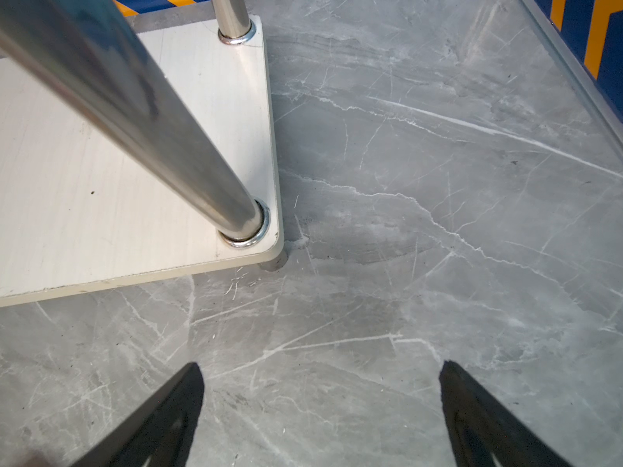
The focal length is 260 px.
What distance is the chrome leg @ [137, 113] from the camera at in centimetres?
6.7

Estimate the real-world distance between the chrome leg @ [137, 113] and the spot at [113, 213]. [centimetres]
12.7

Determine whether the spot at [410, 284] is positioned at a distance of less than 42 cm from the camera.
yes

camera to the spot at [221, 289] distance pls
[centimetres]
21.0

The spot at [420, 37] and the spot at [221, 289]: distance in centimetres?
31.7

So how far away from us is the spot at [438, 72] in this picture in centimetres?
26.1

